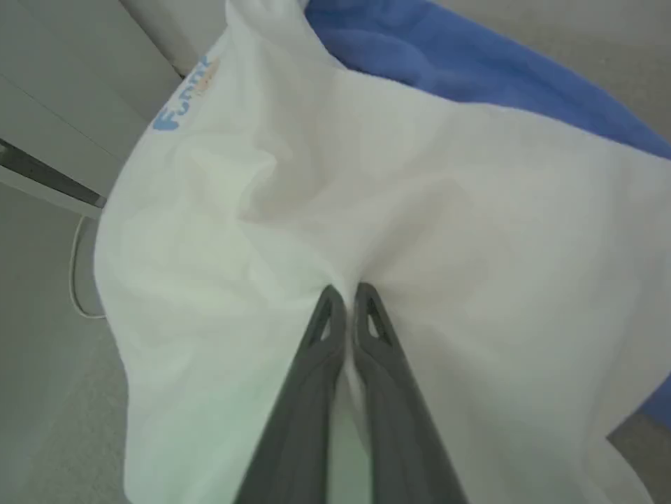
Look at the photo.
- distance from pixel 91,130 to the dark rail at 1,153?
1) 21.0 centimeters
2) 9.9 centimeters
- 2
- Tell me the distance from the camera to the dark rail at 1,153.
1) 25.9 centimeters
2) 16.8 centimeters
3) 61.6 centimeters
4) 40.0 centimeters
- 4
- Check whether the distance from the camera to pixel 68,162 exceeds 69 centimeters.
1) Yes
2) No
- 2
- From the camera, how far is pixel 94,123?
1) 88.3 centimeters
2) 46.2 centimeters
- 2
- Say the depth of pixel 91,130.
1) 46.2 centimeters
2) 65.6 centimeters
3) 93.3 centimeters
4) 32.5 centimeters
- 1
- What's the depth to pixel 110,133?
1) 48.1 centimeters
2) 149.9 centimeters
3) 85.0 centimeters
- 1
